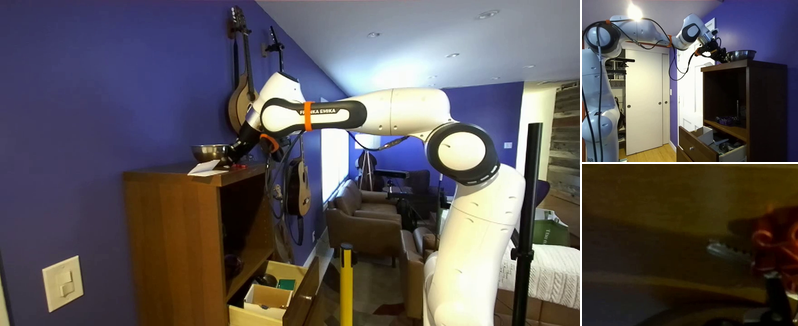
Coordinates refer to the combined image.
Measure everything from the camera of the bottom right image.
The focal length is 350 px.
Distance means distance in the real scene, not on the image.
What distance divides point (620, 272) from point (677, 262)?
3.9 cm

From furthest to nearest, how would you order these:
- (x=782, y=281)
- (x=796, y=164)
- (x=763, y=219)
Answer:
(x=782, y=281) > (x=763, y=219) > (x=796, y=164)

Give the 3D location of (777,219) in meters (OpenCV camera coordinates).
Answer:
(0.032, -0.009, 0.128)

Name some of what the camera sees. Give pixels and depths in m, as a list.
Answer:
- keys (795, 249): 0.134 m

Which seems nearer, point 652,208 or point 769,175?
point 769,175

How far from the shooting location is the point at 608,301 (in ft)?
0.783

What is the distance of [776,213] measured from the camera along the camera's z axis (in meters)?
0.125

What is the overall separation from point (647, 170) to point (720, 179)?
24mm

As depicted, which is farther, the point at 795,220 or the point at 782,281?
the point at 782,281

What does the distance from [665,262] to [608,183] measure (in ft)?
0.189

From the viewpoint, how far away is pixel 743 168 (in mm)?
108

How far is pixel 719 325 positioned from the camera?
0.117 meters

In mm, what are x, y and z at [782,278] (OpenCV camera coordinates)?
(42, 15, 155)

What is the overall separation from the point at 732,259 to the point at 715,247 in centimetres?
1.1

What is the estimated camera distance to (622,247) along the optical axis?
169 millimetres

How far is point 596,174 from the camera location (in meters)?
0.125

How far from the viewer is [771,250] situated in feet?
0.463

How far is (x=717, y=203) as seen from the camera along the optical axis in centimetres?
12.6
